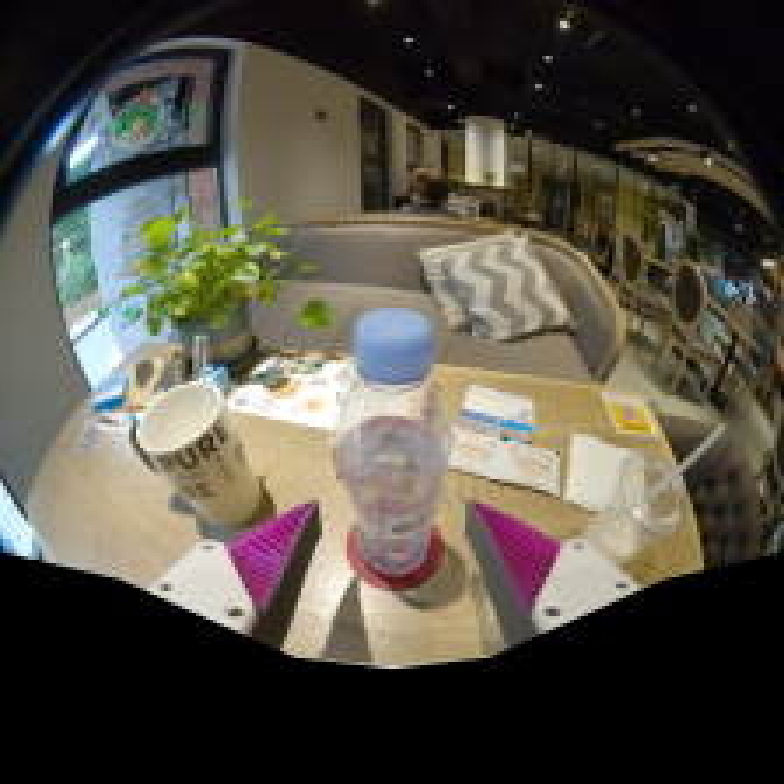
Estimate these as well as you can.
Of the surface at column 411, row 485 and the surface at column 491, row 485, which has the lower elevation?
surface at column 491, row 485
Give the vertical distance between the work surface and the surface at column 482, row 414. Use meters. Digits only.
0.022
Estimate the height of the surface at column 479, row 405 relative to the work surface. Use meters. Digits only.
0.025
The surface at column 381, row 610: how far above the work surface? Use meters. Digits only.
0.000
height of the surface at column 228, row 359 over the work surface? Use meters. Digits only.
0.028
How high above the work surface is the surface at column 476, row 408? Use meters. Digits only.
0.024
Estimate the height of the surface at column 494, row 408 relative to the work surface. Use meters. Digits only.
0.024
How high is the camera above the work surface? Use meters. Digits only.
0.276
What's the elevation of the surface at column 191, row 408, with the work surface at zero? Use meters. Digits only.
0.105
